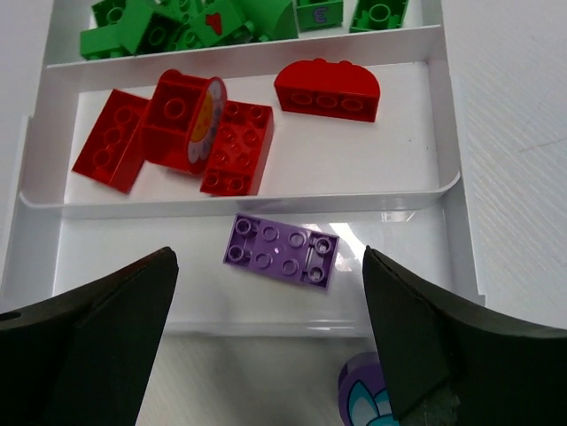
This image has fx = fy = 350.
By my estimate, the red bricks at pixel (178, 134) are 19.9 centimeters from the camera.
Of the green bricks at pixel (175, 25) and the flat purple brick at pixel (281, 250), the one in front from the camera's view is the flat purple brick.
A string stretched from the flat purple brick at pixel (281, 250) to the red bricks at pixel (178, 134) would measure 8.9 centimeters.
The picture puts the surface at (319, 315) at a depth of 21.0 centimeters.
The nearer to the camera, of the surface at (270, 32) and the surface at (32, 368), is the surface at (32, 368).
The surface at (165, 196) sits 23.9 centimeters from the camera.
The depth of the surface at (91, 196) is 24.8 centimeters.
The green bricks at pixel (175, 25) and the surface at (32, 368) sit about 24.0 centimeters from each other.
